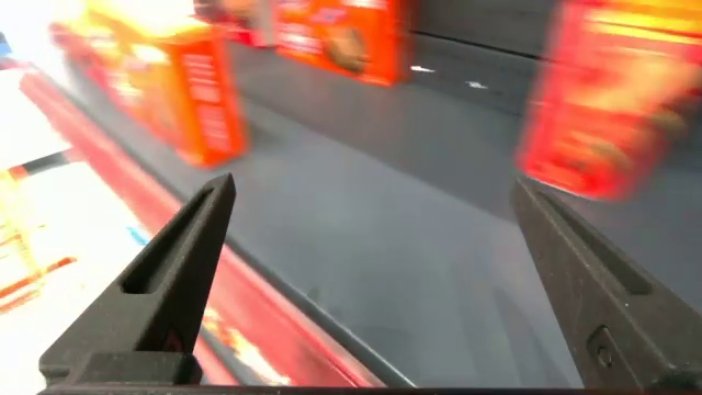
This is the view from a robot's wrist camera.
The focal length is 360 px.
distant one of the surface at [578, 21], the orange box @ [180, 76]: The orange box @ [180, 76]
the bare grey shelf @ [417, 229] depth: 261 millimeters
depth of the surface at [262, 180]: 290 millimeters
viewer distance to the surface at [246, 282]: 224 millimeters
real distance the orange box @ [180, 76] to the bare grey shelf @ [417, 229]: 207 millimeters
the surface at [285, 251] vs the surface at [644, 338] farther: The surface at [285, 251]
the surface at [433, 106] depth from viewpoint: 386 millimeters
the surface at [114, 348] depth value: 64 millimeters
